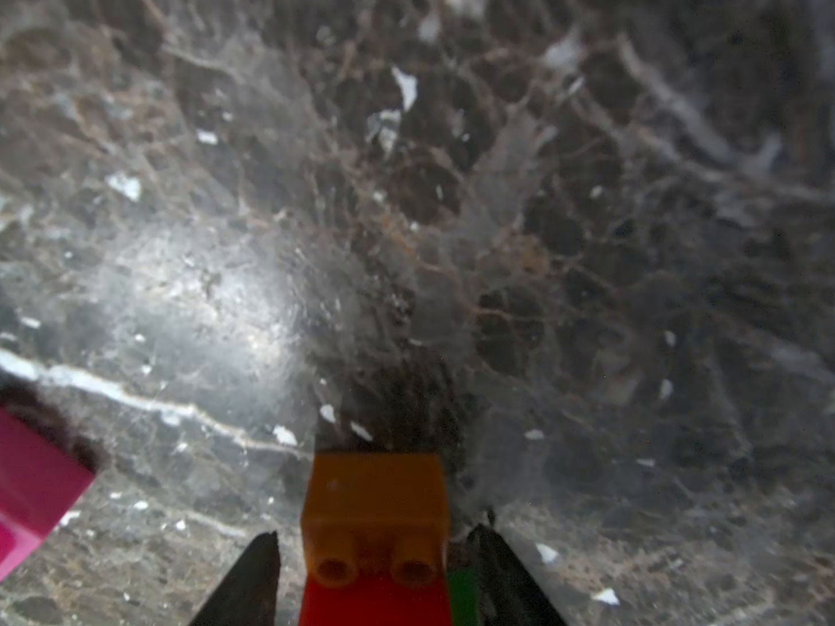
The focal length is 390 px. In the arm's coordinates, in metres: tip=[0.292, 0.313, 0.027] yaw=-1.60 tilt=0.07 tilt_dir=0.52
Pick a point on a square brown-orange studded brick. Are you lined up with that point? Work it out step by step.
Square brown-orange studded brick: pixel (376, 491)
Where the gripper would land: (372, 552)
Offset right in the image ≈ 0.001 m
Offset up in the image ≈ 0.020 m
Image right, in the arm's axes = (cos(yaw), sin(yaw)) = (cos(-1.60), sin(-1.60)) = (-0.029, -1.000)
Image up, in the arm's axes = (-sin(yaw), cos(yaw)) = (1.000, -0.029)
Move = offset right · image right + offset up · image up = 0.001 · (-0.029, -1.000) + 0.020 · (1.000, -0.029) = (0.020, -0.002) m
Target = tip + move = (0.292, 0.313) + (0.020, -0.002) = (0.312, 0.311) m
Length of the move = √(0.020² + (-0.002)²) = 0.02010 m
Lined up (within 0.02 m)? 0.02010 ≥ 0.02, so no
